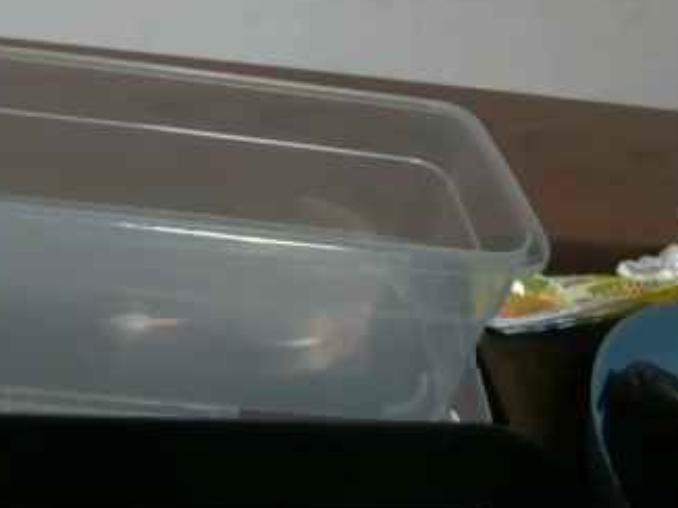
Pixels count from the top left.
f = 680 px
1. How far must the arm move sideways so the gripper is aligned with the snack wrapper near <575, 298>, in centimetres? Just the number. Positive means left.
-15.7
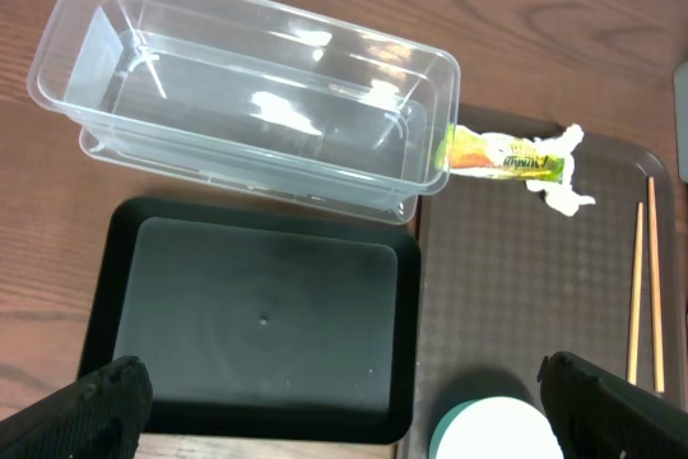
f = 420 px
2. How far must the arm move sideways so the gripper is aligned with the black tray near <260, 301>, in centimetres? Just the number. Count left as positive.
7.5
